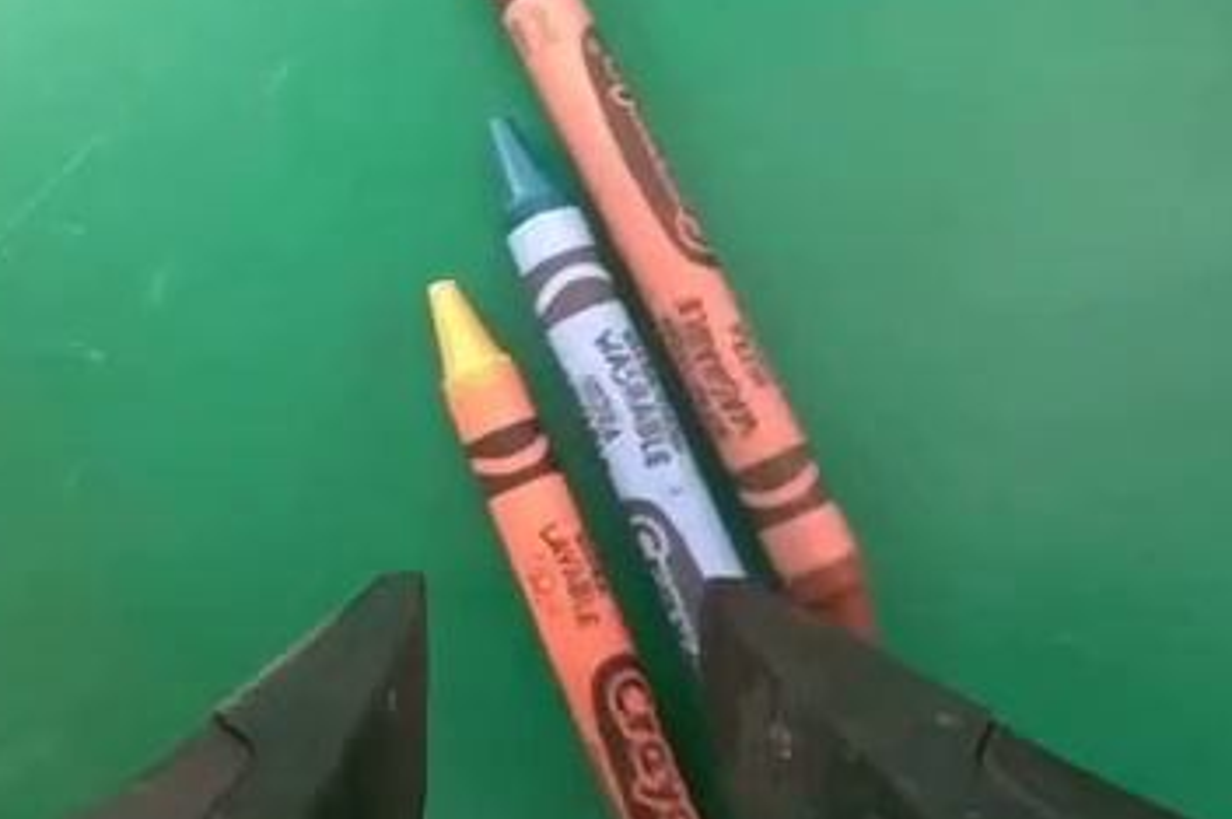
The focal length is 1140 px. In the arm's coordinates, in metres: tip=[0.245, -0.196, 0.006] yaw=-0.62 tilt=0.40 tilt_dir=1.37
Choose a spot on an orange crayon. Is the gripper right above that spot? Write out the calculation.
Orange crayon: at (540, 544)
Where the gripper would land: (575, 615)
Offset right in the picture: about -0.004 m
Offset up in the picture: about 0.007 m
Picture right, in the arm's axes = (cos(yaw), sin(yaw)) = (cos(-0.62), sin(-0.62)) = (0.814, -0.581)
Picture up, in the arm's axes = (-sin(yaw), cos(yaw)) = (0.581, 0.814)
Move = offset right * picture right + offset up * picture up = -0.004 * (0.814, -0.581) + 0.007 * (0.581, 0.814) = (0.001, 0.008) m
New position = tip + move = (0.245, -0.196) + (0.001, 0.008) = (0.246, -0.188) m
Distance to move = sqrt(0.001^2 + 0.008^2) = 0.008 m
Lined up (within 0.02 m)? 0.008 < 0.02, so yes
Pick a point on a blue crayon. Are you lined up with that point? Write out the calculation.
Blue crayon: at (600, 386)
Where the gripper would land: (575, 615)
Offset right in the picture: about 0.002 m
Offset up in the picture: about 0.023 m
Picture right, in the arm's axes = (cos(yaw), sin(yaw)) = (cos(-0.62), sin(-0.62)) = (0.814, -0.581)
Picture up, in the arm's axes = (-sin(yaw), cos(yaw)) = (0.581, 0.814)
Move = offset right * picture right + offset up * picture up = 0.002 * (0.814, -0.581) + 0.023 * (0.581, 0.814) = (0.015, 0.018) m
New position = tip + move = (0.245, -0.196) + (0.015, 0.018) = (0.260, -0.178) m
Distance to move = sqrt(0.015^2 + 0.018^2) = 0.023 m
Lined up (within 0.02 m)? 0.023 >= 0.02, so no
